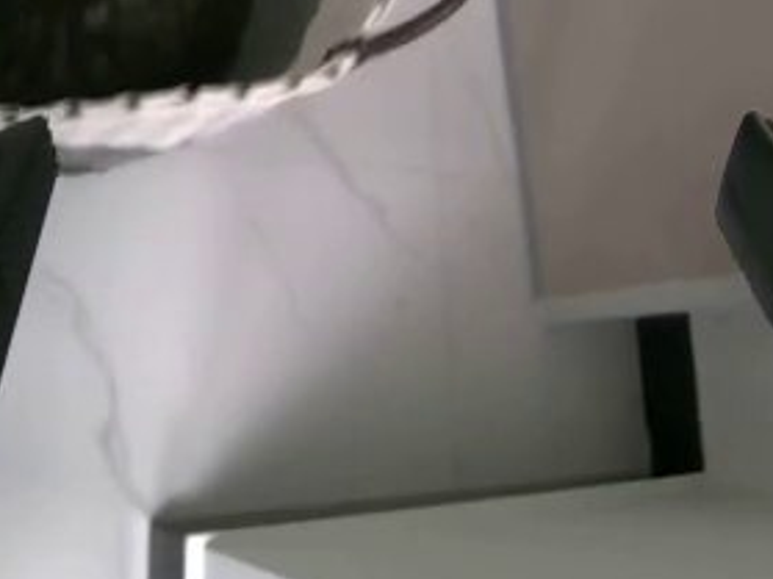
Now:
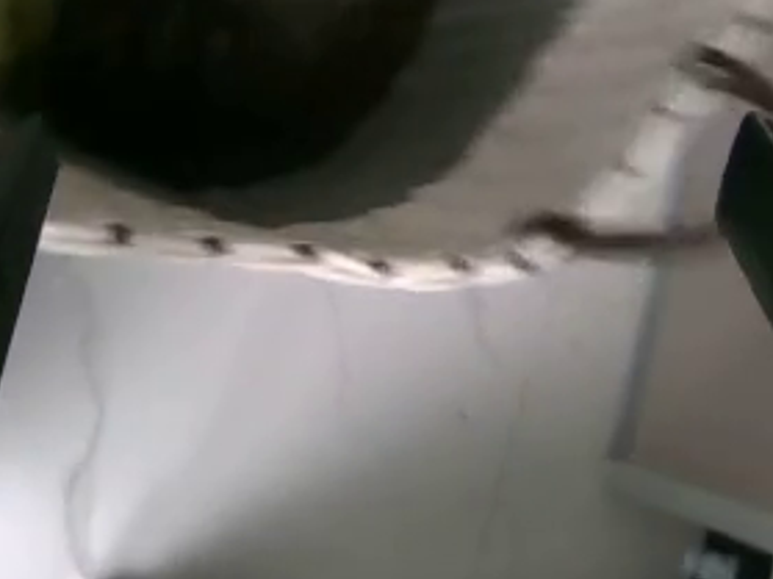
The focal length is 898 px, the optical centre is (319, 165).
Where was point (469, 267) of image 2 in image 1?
[296, 83]
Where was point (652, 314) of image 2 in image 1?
[524, 179]
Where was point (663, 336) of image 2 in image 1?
[542, 192]
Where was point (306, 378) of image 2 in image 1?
[263, 305]
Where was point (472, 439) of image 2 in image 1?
[416, 318]
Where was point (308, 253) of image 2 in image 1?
[191, 98]
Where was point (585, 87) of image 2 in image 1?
out of view
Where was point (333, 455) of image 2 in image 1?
[308, 361]
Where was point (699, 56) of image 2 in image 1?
out of view
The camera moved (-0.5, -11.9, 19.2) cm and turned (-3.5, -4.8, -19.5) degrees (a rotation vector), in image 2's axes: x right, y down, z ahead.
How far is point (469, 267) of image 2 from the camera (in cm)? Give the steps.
Same point in image 1: (296, 83)
Lens distortion: small
Corrected for the turn = (296, 83) rotated by (3.5, 4.8, 19.5) degrees = (408, 38)
Parallax in y = 38 − 267 = -229 px
Pixels from centre = 38 − 165 = -127 px
Depth = (focal length × move down − pixels from centre × move ahead) ÷ parallax = (898 × (-11.9) − (-127) × 19.2) ÷ (-229) = (-10686.2 − (-2438.4)) ÷ (-229) = -8247.8 ÷ (-229) = 36.0 cm
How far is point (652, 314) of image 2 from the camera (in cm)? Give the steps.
Same point in image 1: (524, 179)
Lens distortion: small
Corrected for the turn = (524, 179) rotated by (3.5, 4.8, 19.5) degrees = (595, 207)
Parallax in y = 207 − 314 = -107 px
Pixels from centre = 207 − 165 = 42 px
Depth = (focal length × move down − pixels from centre × move ahead) ÷ parallax = (898 × (-11.9) − 42 × 19.2) ÷ (-107) = (-10686.2 − 806.4) ÷ (-107) = -11492.6 ÷ (-107) = 107.4 cm
